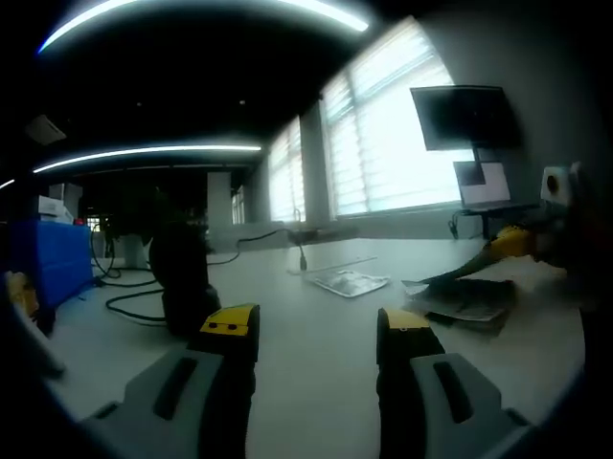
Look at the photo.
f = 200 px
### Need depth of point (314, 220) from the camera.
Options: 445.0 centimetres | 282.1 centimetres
282.1 centimetres

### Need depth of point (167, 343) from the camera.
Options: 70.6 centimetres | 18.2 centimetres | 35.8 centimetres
18.2 centimetres

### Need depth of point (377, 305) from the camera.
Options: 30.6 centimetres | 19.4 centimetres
30.6 centimetres

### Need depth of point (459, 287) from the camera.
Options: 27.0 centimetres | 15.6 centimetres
27.0 centimetres

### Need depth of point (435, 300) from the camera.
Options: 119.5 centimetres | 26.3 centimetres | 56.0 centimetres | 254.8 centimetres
26.3 centimetres

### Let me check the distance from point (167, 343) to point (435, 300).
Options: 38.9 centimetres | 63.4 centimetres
38.9 centimetres

